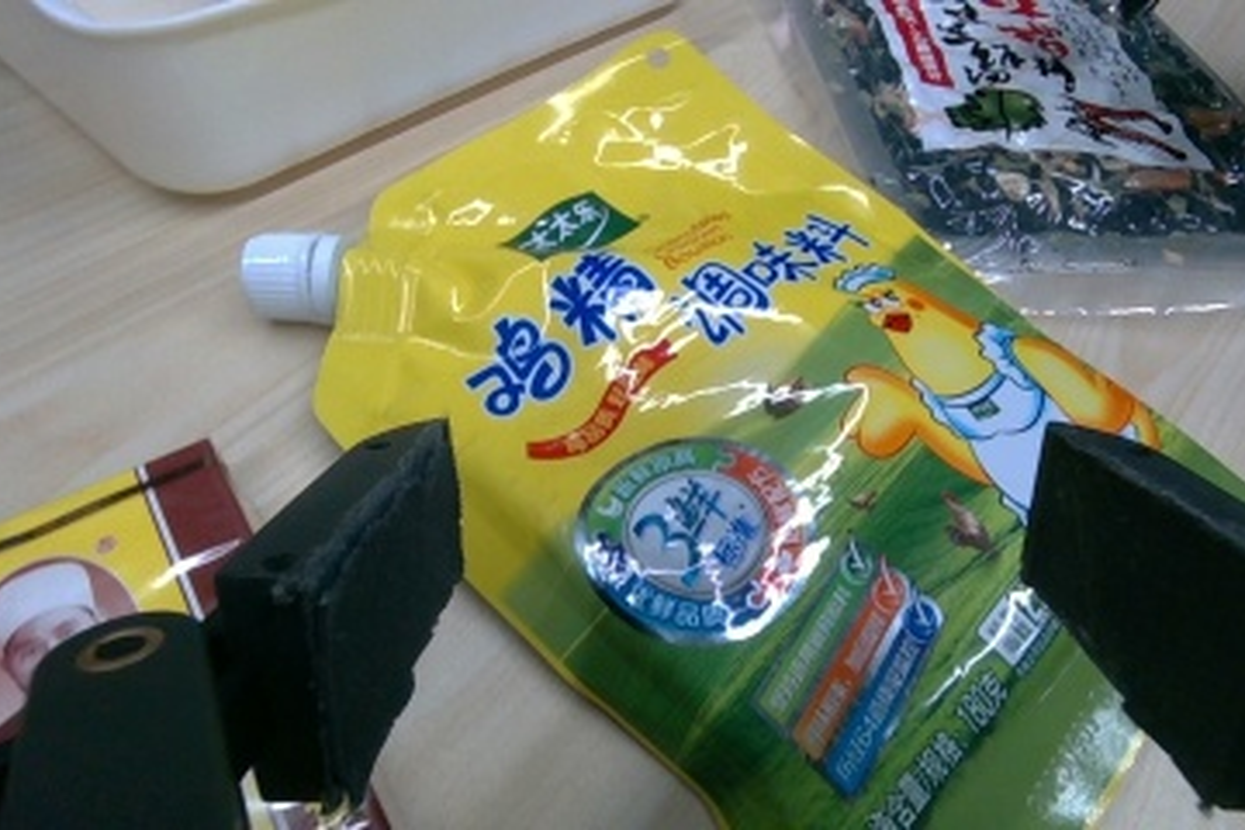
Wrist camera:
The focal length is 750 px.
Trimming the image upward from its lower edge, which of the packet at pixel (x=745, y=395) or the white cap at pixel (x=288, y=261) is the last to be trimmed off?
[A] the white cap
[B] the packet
A
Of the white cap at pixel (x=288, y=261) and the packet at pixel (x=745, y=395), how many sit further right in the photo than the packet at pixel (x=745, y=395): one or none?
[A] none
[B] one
A
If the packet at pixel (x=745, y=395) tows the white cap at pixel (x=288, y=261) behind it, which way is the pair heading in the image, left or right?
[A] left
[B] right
B
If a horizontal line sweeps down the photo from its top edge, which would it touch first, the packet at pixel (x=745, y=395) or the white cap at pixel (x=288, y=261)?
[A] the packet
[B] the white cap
B
